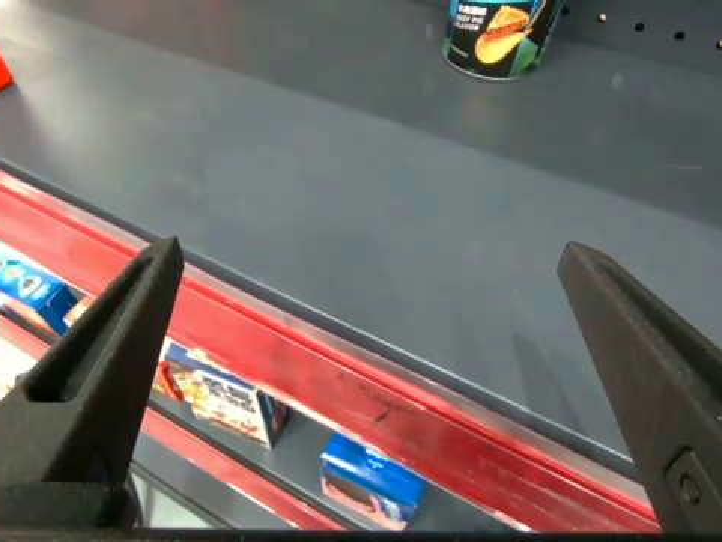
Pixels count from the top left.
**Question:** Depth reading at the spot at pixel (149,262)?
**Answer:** The spot at pixel (149,262) is at a depth of 0.108 m.

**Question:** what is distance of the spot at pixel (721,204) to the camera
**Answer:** The z-distance from the camera to the spot at pixel (721,204) is 0.313 m.

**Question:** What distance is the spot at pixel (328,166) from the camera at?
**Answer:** Along the camera's viewing axis, the spot at pixel (328,166) is 0.299 m out.

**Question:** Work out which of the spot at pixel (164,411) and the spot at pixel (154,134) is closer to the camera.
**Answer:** Of the spot at pixel (164,411) and the spot at pixel (154,134), the camera is closer to the spot at pixel (154,134).

